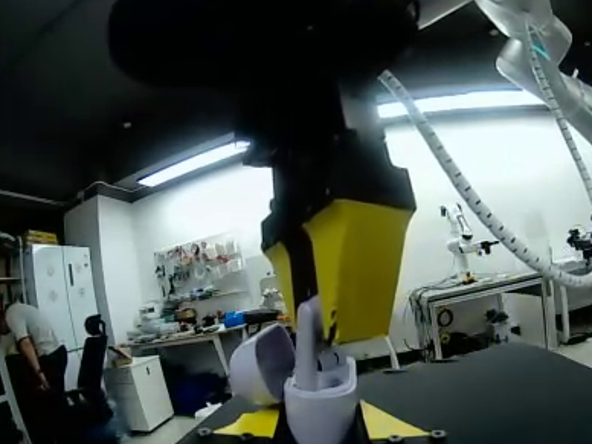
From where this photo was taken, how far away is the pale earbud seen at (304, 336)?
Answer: About 9 cm.
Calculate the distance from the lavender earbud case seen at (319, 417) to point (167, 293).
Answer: About 380 cm.
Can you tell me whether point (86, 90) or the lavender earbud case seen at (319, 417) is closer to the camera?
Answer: The lavender earbud case seen at (319, 417).
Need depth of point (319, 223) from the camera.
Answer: About 8 cm.
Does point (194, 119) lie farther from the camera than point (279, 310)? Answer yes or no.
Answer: Yes.
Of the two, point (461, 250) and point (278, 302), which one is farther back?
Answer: Point (278, 302).
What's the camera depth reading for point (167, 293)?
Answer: About 348 cm.
